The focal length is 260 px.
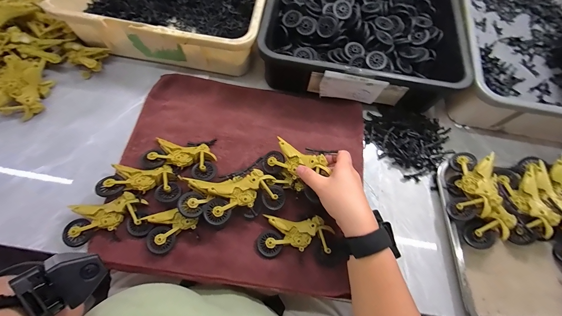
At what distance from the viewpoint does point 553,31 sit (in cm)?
60.7

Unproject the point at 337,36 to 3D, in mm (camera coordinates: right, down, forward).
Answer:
(109, -235, 492)

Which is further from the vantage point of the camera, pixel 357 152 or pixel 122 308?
pixel 357 152

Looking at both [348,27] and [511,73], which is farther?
[511,73]

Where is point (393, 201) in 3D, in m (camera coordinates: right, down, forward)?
(0.189, 0.074, 0.431)

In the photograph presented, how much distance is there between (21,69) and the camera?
0.418m

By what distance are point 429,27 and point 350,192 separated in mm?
416

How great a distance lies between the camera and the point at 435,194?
1.429 ft

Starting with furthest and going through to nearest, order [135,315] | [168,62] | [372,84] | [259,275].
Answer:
1. [168,62]
2. [372,84]
3. [259,275]
4. [135,315]

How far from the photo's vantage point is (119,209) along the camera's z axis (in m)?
0.366

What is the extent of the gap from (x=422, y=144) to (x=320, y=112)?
189mm

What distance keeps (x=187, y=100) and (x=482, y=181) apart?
0.507 metres

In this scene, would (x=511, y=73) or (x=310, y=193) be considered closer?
(x=310, y=193)

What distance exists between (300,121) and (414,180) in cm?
22.4

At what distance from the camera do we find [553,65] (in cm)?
56.4

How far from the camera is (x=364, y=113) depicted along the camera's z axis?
19.45 inches

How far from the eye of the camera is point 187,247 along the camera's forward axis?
1.202ft

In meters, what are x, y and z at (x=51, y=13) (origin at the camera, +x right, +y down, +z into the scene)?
(-0.370, -0.233, 0.412)

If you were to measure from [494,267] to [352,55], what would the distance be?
0.422m

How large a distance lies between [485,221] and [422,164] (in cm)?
12.3

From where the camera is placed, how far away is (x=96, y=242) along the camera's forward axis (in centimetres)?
36.6

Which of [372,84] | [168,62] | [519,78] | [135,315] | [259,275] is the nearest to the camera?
[135,315]

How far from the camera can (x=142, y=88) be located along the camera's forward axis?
0.476 meters
